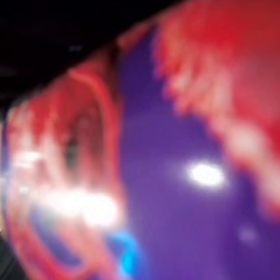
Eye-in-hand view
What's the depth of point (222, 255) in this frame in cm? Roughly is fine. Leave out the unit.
4
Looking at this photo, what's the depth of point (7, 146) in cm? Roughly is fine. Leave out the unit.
7
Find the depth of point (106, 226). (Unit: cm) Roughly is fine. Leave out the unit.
5
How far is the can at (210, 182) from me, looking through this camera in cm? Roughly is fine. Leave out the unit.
4
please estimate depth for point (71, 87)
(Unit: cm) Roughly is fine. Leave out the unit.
6
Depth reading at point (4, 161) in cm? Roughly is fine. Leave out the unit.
7
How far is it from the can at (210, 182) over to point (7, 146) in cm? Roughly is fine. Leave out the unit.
6
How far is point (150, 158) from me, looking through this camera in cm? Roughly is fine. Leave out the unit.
5
